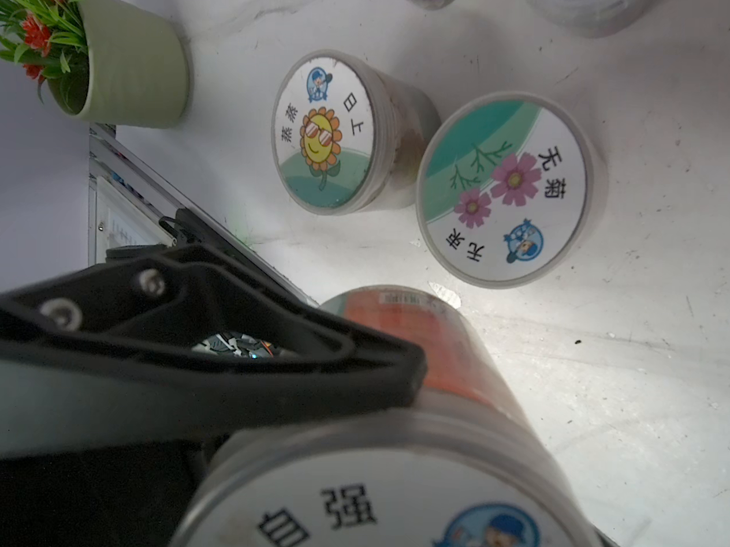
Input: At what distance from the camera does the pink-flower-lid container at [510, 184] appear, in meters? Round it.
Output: About 0.18 m.
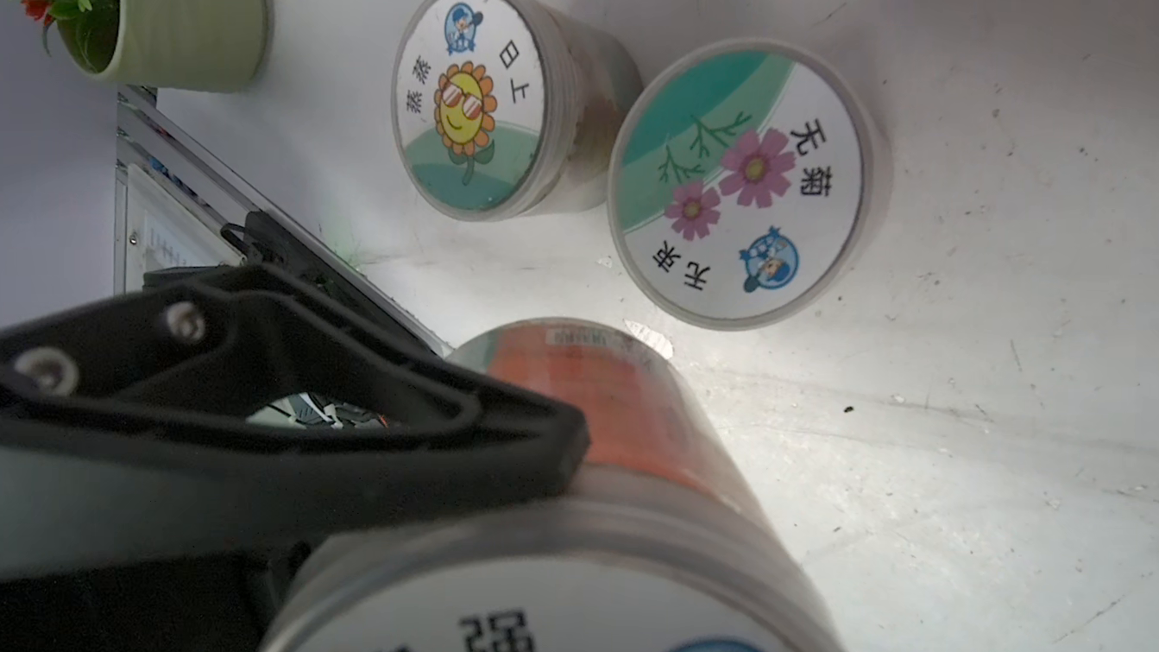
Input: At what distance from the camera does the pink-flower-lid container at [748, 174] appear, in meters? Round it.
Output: About 0.18 m.
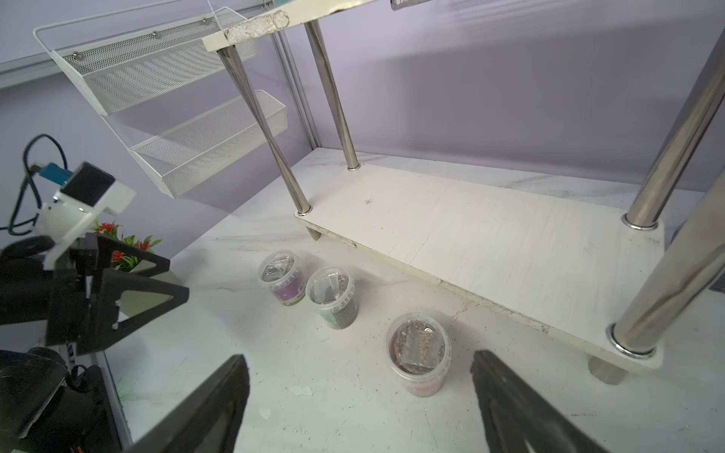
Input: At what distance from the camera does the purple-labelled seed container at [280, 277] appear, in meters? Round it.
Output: About 0.39 m.
